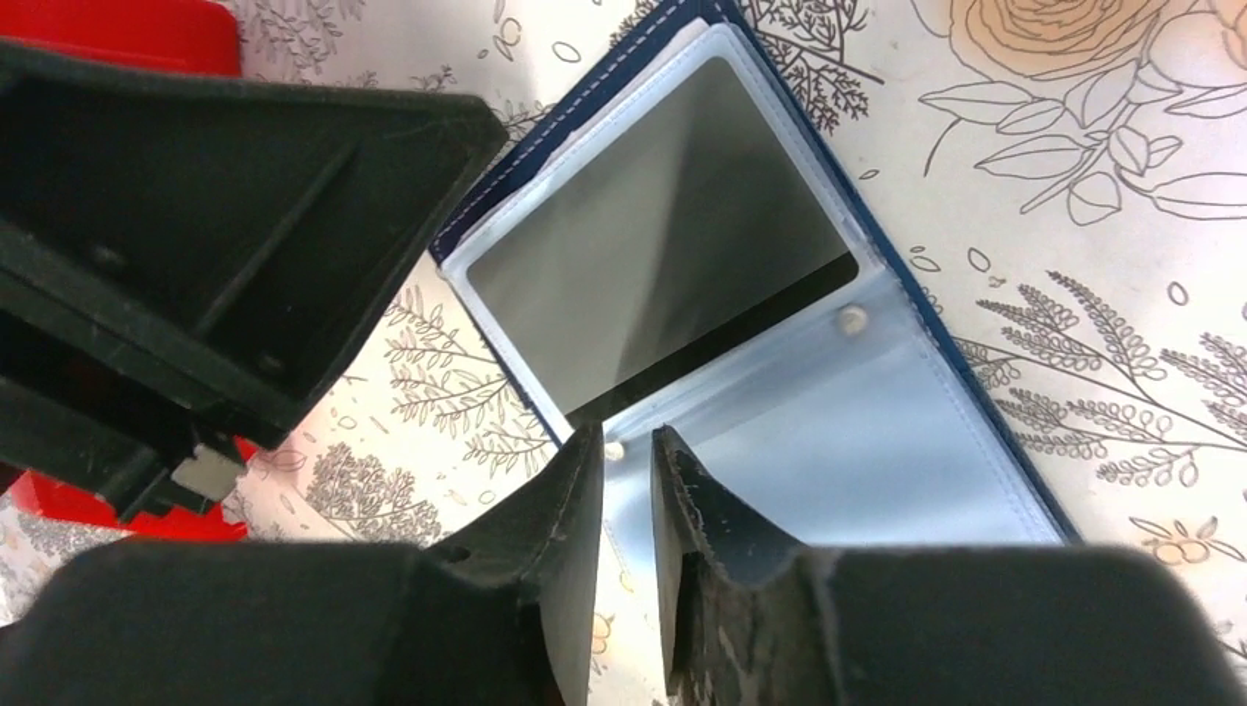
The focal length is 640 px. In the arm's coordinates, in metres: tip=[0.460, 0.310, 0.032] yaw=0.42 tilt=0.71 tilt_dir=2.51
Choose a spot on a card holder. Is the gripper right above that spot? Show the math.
Card holder: pixel (685, 287)
Going straight down, the gripper lands at: (657, 411)
Error right in the picture ≈ 0.008 m
Error up in the picture ≈ 0.033 m
Picture right, in the arm's axes = (cos(yaw), sin(yaw)) = (cos(0.42), sin(0.42)) = (0.913, 0.408)
Picture up, in the arm's axes = (-sin(yaw), cos(yaw)) = (-0.408, 0.913)
Move = error right · picture right + error up · picture up = 0.008 · (0.913, 0.408) + 0.033 · (-0.408, 0.913) = (-0.006, 0.033) m
New position = tip + move = (0.460, 0.310) + (-0.006, 0.033) = (0.454, 0.343) m
Distance to move = √((-0.006)² + 0.033²) = 0.034 m
Lined up (within 0.02 m)? 0.034 ≥ 0.02, so no
